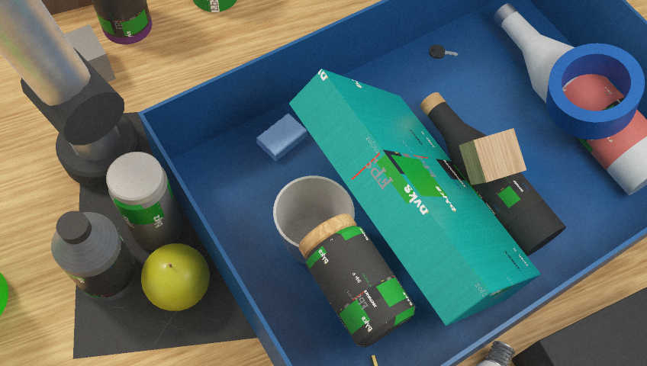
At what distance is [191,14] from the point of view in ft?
3.08

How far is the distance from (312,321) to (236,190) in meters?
0.19

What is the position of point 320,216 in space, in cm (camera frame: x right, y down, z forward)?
(-0.4, 4.1, 79.3)

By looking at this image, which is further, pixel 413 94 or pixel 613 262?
pixel 413 94

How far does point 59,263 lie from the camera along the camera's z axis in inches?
25.81

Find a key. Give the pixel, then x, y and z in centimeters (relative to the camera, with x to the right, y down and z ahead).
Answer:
[439,52], at (16.4, -18.4, 92.3)

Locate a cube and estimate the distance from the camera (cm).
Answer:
(492, 157), 72.4 cm

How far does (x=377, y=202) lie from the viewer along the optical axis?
644 mm

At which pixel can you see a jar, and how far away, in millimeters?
[355, 280], 617 millimeters

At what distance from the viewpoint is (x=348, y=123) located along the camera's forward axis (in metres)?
0.66

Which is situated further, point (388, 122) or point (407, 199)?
point (388, 122)

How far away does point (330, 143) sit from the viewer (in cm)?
67.3

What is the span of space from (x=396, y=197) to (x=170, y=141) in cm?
30.9

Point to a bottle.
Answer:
(500,193)

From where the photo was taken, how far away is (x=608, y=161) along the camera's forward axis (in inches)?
32.06

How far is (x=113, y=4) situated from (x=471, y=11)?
0.50 metres

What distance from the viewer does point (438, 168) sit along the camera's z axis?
740 mm

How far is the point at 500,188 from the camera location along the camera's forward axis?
2.531 ft

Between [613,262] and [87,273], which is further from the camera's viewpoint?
[613,262]

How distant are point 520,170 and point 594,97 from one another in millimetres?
175

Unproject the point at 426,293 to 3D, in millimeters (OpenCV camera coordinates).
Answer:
(97, 103, 614)
